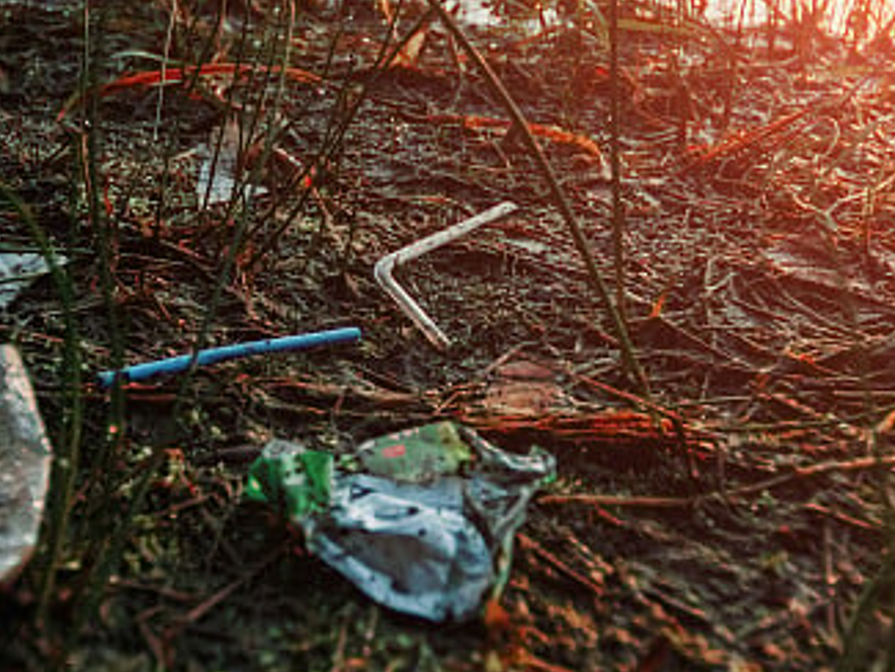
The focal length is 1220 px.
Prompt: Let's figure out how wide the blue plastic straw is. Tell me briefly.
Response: It's about 0.6 centimetres across.

